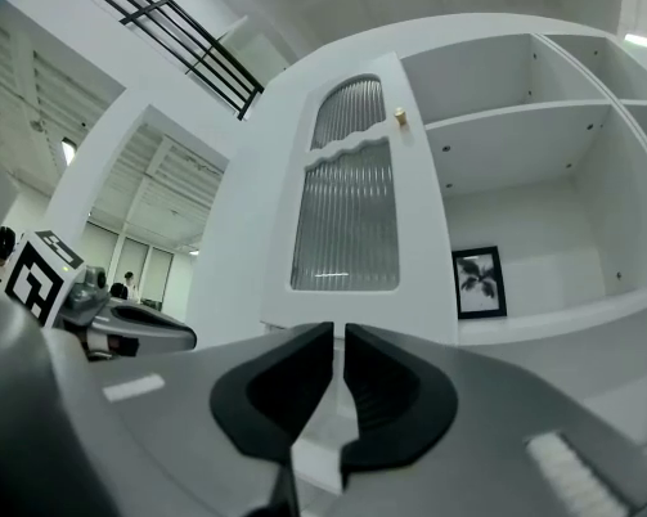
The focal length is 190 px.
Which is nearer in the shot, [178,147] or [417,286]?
[417,286]

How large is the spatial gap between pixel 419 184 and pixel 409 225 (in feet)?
0.195

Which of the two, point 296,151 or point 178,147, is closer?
point 296,151

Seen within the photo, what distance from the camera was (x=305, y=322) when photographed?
27.4 cm

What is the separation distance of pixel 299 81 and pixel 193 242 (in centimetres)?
440.5

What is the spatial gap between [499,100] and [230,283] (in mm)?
1284

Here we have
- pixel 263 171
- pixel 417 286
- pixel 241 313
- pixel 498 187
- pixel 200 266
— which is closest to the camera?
pixel 417 286

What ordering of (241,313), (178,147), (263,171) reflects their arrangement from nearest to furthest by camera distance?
1. (241,313)
2. (263,171)
3. (178,147)

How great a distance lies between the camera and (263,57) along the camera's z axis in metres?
2.451

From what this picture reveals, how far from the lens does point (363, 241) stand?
26.2 centimetres

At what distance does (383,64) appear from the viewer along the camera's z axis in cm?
31.7

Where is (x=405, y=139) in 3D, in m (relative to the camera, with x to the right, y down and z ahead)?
(0.125, -0.180, 0.246)

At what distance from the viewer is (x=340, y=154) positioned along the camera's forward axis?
1.058ft

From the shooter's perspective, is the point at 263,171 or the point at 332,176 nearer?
the point at 332,176

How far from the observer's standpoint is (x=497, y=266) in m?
0.326

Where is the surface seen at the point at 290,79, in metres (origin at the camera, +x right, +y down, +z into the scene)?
(-0.354, -1.665, 1.362)

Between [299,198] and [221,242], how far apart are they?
89.6 cm

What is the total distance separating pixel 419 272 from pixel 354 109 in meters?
0.363

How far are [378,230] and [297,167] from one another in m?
0.237

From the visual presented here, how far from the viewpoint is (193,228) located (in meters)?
3.495

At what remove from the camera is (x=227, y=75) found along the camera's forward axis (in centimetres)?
142.9

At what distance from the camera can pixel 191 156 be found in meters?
1.606

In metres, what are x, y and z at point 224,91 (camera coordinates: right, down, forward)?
(-1.071, -1.660, 1.455)
